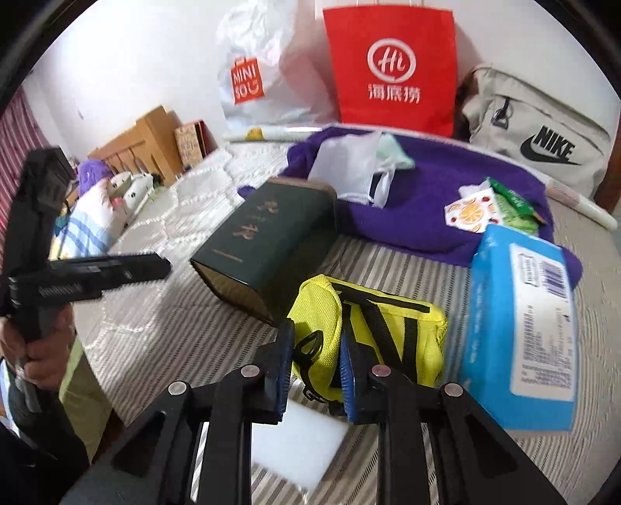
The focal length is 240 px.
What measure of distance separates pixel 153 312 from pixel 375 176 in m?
0.290

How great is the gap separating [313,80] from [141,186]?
1.027 metres

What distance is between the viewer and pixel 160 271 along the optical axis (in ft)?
0.522

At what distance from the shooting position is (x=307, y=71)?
35.4cm

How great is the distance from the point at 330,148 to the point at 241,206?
153 mm

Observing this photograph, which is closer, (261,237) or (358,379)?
(358,379)

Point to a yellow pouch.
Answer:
(369, 323)

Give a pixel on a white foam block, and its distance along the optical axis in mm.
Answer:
(299, 439), 110 mm

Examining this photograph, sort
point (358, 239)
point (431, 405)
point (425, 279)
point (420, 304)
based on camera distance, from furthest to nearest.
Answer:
1. point (358, 239)
2. point (425, 279)
3. point (420, 304)
4. point (431, 405)

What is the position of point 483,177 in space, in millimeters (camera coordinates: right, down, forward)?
(249, -129, 276)

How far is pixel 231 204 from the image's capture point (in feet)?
1.057

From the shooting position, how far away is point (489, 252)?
145 millimetres

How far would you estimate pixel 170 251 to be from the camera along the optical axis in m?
0.278

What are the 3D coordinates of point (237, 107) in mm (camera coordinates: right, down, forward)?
(-166, -332, 408)

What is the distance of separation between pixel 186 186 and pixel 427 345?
0.460m

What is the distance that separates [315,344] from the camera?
0.108 m

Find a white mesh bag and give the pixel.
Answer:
[346,163]

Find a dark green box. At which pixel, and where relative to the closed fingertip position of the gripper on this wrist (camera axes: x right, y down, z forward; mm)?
(268,237), offset (-35, -56, 41)

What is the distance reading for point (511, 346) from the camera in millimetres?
96

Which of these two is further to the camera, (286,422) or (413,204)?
(413,204)

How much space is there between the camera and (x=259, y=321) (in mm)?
199

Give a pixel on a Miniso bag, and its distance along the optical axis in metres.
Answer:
(256, 78), 0.343 metres

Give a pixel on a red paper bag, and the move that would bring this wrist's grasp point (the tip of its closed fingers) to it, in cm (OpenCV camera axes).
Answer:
[392, 66], offset (12.9, -37.3, 16.0)
